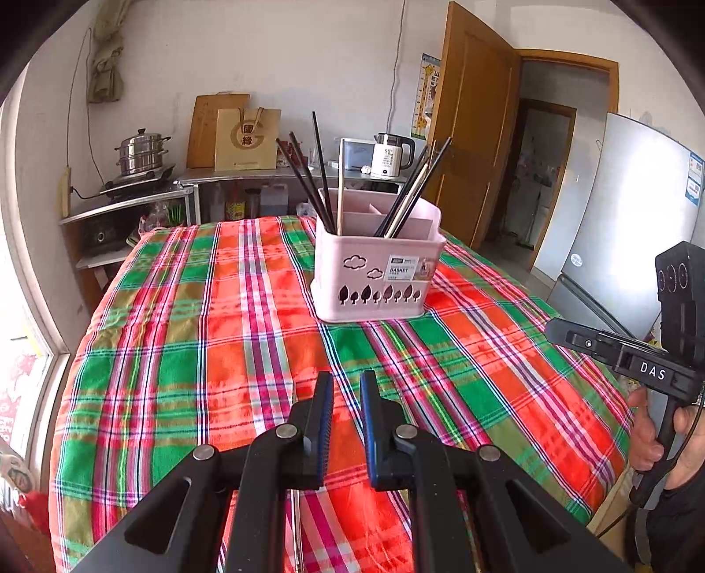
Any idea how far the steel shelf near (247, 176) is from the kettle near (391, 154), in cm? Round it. 69 cm
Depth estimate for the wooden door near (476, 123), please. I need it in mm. 1215 mm
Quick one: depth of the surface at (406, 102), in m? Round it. 1.39 m
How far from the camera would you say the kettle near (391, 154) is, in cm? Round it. 115 cm
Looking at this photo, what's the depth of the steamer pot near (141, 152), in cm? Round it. 80 cm
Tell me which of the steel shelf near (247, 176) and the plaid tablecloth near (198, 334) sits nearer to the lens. the plaid tablecloth
